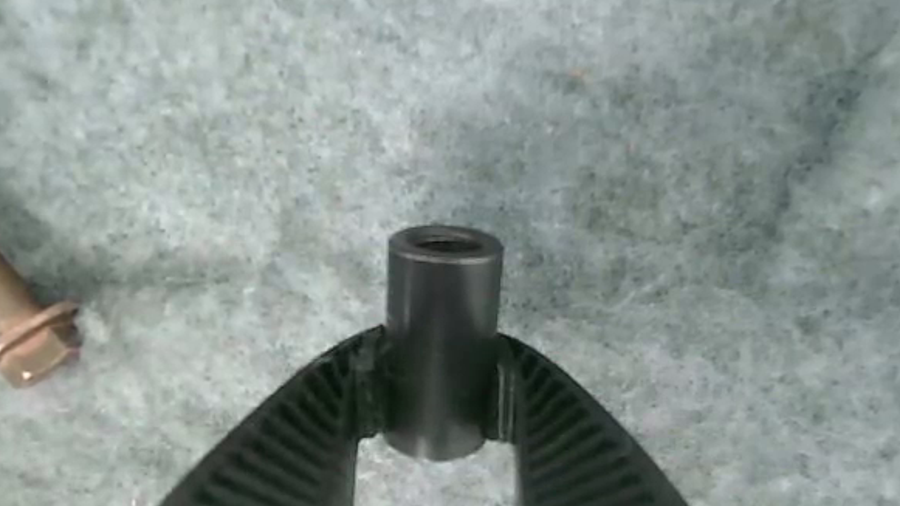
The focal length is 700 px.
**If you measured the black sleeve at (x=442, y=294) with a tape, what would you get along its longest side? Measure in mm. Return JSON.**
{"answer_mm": 39}

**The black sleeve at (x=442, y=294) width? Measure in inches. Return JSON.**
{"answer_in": 0.7}

